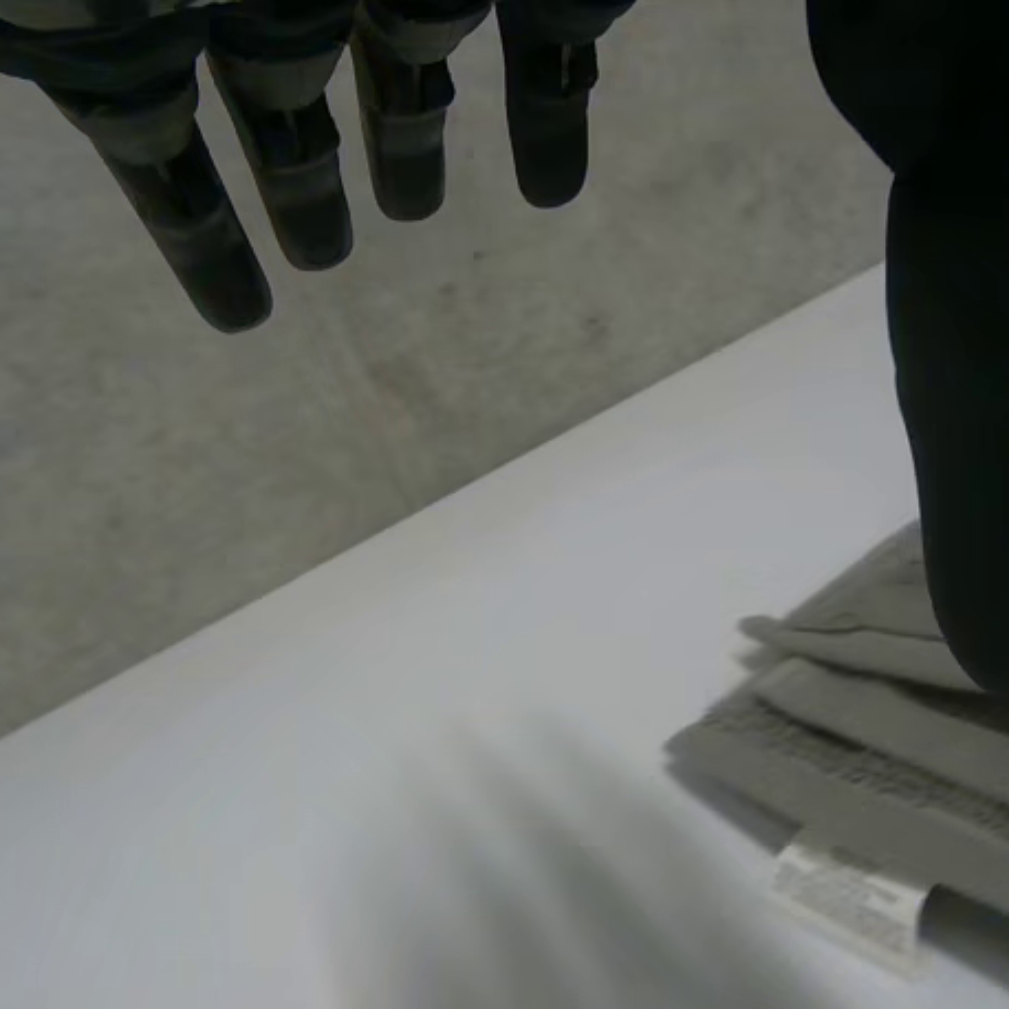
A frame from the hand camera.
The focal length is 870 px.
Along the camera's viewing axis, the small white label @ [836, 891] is 31.8 centimeters out.
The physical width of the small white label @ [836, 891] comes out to 3.1 centimeters.
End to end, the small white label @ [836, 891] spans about 5.4 centimeters.
